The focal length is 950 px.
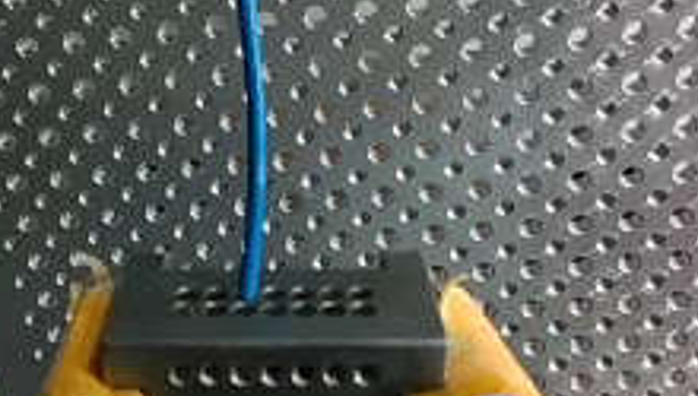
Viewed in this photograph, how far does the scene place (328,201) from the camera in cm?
41.3

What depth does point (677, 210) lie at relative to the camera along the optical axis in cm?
41.0

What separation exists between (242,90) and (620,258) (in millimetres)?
175

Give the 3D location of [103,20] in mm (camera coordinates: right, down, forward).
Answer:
(-99, -72, 378)

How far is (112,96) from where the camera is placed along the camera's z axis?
0.392 metres

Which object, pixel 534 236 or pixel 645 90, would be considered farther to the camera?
pixel 534 236

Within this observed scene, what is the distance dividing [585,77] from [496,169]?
51 mm

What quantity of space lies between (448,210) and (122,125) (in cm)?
14.4

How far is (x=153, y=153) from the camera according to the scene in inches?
15.84

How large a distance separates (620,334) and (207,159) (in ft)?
0.647

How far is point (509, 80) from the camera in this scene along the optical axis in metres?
0.386

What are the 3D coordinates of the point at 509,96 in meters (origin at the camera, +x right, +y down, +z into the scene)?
(0.064, -0.041, 0.389)

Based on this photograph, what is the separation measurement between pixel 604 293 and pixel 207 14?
208 mm

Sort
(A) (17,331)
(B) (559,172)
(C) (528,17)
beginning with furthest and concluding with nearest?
(A) (17,331) → (B) (559,172) → (C) (528,17)

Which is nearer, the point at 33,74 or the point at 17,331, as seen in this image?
the point at 33,74

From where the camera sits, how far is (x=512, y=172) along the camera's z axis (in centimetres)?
40.4

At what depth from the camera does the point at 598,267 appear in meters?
0.422

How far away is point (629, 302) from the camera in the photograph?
1.418ft

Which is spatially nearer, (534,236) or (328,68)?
(328,68)

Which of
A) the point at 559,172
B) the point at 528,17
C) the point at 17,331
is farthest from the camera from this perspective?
the point at 17,331

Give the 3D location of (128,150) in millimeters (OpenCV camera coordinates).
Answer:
(-94, -20, 402)

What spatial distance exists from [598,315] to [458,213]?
0.256ft

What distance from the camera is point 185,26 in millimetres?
379
